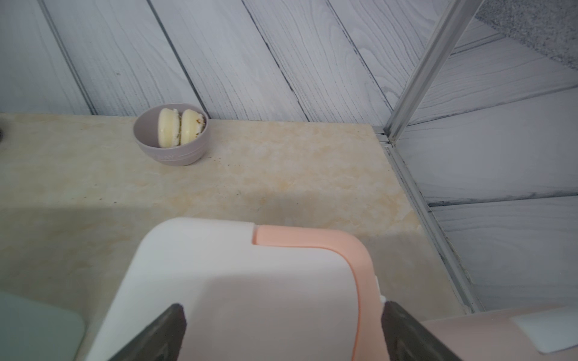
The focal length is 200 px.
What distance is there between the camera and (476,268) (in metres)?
0.310

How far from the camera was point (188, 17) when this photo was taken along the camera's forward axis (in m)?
0.345

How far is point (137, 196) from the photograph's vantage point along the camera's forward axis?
0.311m

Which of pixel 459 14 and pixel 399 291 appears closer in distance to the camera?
pixel 399 291

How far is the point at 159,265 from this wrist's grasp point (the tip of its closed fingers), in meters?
0.073

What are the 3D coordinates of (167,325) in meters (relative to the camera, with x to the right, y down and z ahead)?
(-0.046, 0.049, 0.078)

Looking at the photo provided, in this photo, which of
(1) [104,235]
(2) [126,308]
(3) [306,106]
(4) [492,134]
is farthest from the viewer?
(3) [306,106]

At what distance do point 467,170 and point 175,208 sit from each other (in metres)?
0.471

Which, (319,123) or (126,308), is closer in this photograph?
(126,308)

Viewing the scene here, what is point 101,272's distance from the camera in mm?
247

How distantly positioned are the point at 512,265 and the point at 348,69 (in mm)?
397

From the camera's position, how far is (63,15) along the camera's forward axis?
33.1 centimetres

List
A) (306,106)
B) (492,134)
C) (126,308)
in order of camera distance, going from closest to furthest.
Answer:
(126,308) → (492,134) → (306,106)

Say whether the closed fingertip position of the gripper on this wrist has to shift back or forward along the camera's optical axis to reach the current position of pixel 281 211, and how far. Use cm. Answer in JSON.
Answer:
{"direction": "forward", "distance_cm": 22.5}

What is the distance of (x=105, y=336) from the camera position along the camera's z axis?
93 millimetres

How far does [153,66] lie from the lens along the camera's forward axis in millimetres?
387

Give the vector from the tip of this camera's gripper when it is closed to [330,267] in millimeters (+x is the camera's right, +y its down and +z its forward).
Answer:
(25, -9, 21)

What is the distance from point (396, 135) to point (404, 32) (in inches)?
7.14

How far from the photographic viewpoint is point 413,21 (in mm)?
353

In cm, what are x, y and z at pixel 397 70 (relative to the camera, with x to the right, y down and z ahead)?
(22.8, -22.6, 41.1)

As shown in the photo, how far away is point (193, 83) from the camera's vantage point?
0.413 metres

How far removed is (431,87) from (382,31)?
14.1 cm

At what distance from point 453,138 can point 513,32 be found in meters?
0.146

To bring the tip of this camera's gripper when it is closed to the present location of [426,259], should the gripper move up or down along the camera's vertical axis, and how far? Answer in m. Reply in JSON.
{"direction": "down", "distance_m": 0.047}

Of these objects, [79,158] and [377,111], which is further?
[377,111]

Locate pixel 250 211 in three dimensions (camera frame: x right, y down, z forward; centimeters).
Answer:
(-5.5, 3.1, 31.4)

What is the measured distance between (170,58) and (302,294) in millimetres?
458
